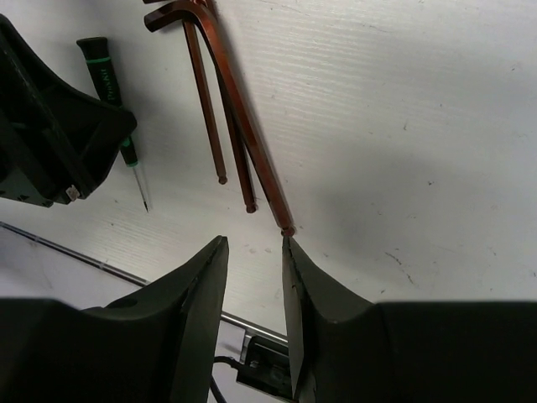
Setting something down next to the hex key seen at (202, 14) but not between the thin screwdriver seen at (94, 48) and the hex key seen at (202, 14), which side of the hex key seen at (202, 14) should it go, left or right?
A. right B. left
A
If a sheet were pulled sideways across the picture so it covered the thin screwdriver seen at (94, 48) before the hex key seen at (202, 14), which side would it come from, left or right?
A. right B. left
B
